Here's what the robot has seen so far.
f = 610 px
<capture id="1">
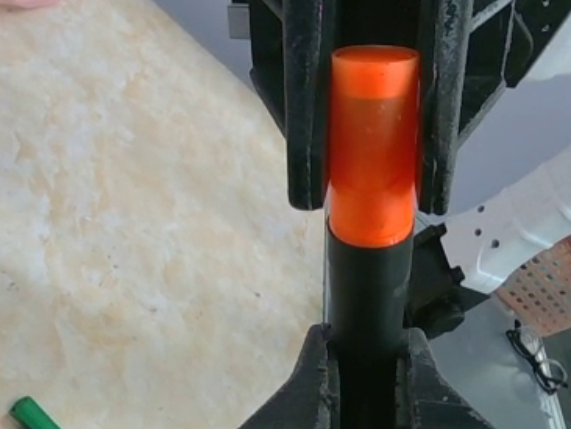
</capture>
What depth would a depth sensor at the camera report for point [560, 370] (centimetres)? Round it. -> Estimated at 98 centimetres.
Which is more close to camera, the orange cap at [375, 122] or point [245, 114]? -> The orange cap at [375, 122], by the look of it.
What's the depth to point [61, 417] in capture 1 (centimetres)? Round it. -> Point [61, 417] in capture 1 sits about 36 centimetres away.
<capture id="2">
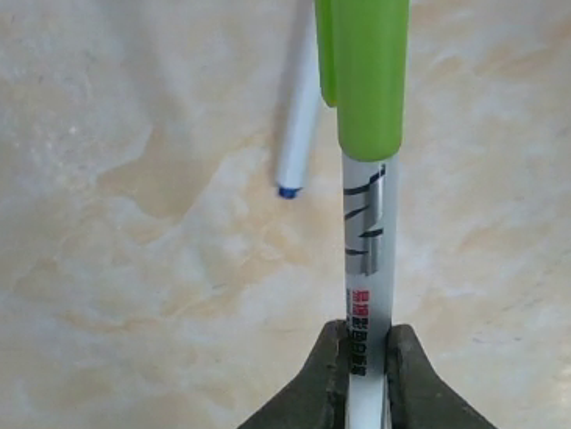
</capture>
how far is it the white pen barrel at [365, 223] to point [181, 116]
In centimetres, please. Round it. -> The distance is about 12 centimetres.
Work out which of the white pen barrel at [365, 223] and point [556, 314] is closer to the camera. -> The closer one is the white pen barrel at [365, 223].
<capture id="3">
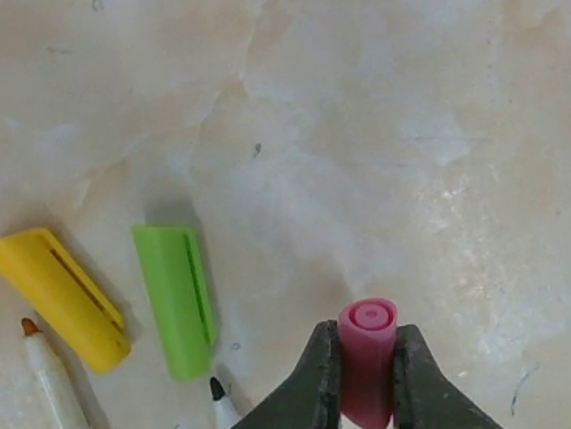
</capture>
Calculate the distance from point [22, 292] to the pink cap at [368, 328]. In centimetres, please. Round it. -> Estimated: 9 centimetres.
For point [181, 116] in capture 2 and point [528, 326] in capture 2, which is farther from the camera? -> The farther one is point [528, 326] in capture 2.
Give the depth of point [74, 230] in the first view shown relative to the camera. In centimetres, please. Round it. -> About 44 centimetres.
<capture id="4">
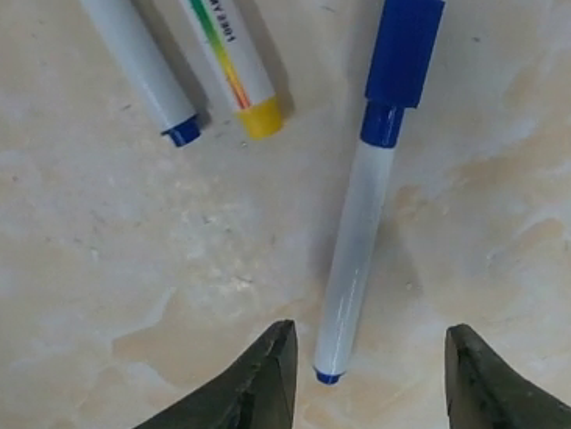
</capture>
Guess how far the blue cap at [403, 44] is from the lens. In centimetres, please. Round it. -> Approximately 13 centimetres.
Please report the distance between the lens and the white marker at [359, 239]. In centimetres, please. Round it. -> That's 16 centimetres.
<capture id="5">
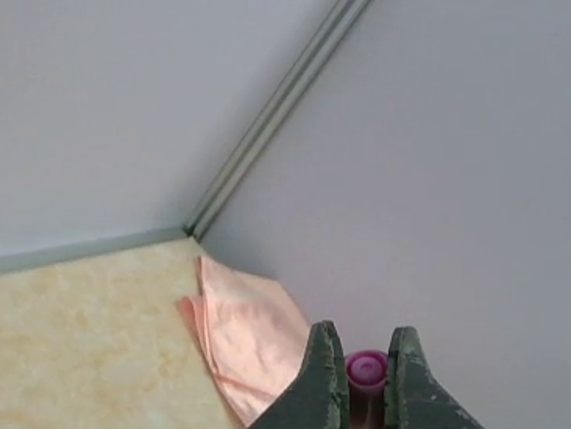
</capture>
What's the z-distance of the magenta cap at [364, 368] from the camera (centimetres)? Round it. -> I'd estimate 11 centimetres.
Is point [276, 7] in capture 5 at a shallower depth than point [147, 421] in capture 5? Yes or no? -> No.
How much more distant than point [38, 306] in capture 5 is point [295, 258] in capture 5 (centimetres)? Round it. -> Point [295, 258] in capture 5 is 28 centimetres farther back.
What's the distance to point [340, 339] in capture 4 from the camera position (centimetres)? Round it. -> Approximately 17 centimetres.
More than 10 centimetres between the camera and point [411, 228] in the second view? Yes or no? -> Yes.
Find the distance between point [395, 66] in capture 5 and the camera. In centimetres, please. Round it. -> Estimated at 85 centimetres.
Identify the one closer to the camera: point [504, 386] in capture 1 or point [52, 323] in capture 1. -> Point [52, 323] in capture 1 is closer to the camera.
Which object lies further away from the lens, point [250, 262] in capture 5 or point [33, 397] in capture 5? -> Point [250, 262] in capture 5 is further away.
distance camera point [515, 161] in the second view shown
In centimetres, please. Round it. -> Approximately 23 centimetres.
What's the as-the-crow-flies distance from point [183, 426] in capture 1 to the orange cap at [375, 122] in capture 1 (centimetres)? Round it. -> 36 centimetres or so.
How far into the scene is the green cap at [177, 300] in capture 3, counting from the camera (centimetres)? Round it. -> Its depth is about 16 centimetres.
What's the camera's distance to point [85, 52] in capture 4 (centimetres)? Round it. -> About 15 centimetres.
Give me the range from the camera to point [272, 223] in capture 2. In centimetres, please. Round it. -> Approximately 23 centimetres.
